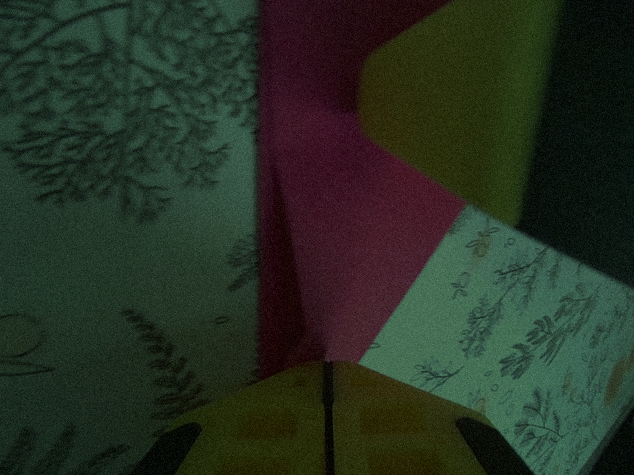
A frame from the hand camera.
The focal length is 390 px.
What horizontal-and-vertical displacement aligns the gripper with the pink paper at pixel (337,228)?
0.2 cm right, then 3.4 cm up.
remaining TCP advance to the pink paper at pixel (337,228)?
1.3 cm.
